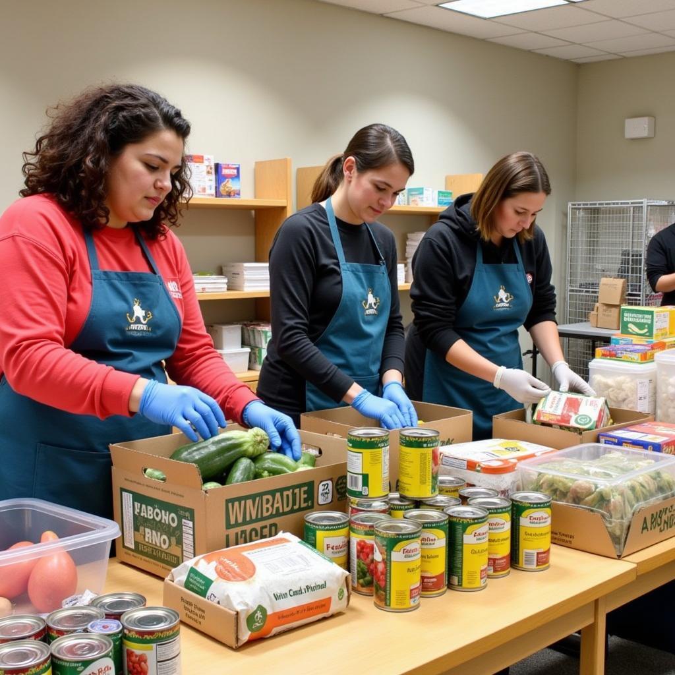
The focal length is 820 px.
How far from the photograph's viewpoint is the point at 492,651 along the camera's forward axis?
1381mm

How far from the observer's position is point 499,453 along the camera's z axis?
1.85 meters

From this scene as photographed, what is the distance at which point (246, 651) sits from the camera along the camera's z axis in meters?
1.25

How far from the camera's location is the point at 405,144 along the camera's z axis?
2350 mm

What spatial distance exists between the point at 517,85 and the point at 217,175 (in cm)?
320

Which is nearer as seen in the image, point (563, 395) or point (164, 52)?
point (563, 395)

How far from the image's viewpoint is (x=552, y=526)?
173 cm

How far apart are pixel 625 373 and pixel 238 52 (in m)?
3.25

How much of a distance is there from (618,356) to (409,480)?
1.22 metres

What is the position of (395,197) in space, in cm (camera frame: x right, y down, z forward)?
(17, -41, 239)

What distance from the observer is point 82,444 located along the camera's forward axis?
172 cm

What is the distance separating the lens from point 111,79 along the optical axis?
4199 mm

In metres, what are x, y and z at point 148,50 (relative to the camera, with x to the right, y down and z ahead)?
(-1.01, -1.53, 4.36)

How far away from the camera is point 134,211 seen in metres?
1.74

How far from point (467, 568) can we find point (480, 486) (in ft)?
1.02

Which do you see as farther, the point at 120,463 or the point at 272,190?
the point at 272,190

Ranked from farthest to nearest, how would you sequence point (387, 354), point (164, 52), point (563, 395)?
point (164, 52)
point (387, 354)
point (563, 395)

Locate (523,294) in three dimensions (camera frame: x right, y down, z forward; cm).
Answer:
(62, -14, 271)

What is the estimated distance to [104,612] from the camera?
109 centimetres

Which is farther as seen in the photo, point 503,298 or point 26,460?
point 503,298

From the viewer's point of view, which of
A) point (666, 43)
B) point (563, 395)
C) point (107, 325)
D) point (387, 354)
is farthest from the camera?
point (666, 43)

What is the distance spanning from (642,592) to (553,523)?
234mm

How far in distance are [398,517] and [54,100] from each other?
11.0ft
